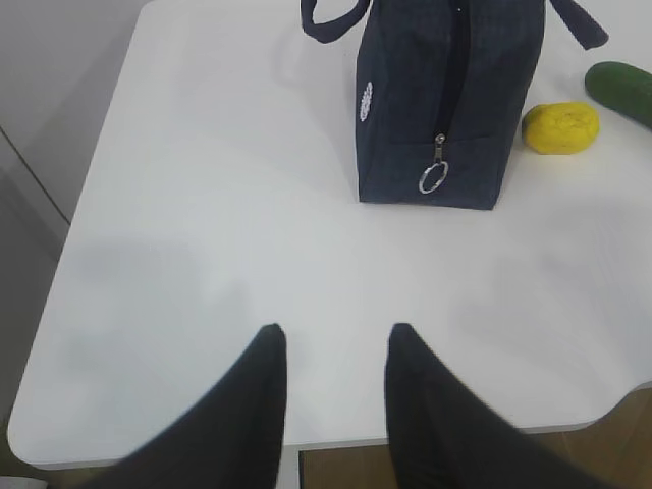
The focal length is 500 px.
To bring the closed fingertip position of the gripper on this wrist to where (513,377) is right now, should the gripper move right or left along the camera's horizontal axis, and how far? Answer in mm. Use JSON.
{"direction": "right", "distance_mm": 133}

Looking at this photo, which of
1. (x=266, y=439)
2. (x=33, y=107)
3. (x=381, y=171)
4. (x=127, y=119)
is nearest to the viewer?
(x=266, y=439)

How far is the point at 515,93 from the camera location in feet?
1.248

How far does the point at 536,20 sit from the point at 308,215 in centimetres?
23.6

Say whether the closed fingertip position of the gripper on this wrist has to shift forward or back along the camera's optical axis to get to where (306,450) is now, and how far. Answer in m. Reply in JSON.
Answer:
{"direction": "forward", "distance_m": 0.231}

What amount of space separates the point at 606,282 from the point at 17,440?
17.95 inches

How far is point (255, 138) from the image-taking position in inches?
20.61

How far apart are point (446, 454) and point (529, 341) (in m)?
0.345

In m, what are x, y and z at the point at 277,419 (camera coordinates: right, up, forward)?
(-0.010, -0.040, 0.105)

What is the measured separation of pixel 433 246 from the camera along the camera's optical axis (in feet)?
1.428

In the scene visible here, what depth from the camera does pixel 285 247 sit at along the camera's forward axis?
17.38 inches

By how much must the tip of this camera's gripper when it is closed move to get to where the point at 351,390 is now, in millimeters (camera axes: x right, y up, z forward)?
(16, -83, 245)

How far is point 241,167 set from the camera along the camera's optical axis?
0.500 metres

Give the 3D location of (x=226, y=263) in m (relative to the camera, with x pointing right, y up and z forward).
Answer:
(-0.086, -0.031, 0.434)

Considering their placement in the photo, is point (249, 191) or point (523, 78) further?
point (249, 191)

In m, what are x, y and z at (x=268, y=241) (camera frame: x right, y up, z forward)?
(-0.051, -0.013, 0.445)

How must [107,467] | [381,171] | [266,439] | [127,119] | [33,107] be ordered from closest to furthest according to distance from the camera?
[266,439] → [107,467] → [381,171] → [127,119] → [33,107]

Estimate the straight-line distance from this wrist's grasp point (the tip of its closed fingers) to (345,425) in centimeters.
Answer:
25.3

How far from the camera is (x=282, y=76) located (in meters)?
0.580

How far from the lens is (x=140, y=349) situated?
390 mm

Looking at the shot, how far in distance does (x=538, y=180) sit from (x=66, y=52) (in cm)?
61.1

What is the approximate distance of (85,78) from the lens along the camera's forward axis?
70.4 cm

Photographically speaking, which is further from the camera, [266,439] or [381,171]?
[381,171]

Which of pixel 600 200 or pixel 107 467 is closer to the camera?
pixel 107 467

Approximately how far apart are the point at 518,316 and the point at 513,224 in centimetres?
8.9

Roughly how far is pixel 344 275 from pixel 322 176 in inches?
4.47

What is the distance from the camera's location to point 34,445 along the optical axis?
350mm
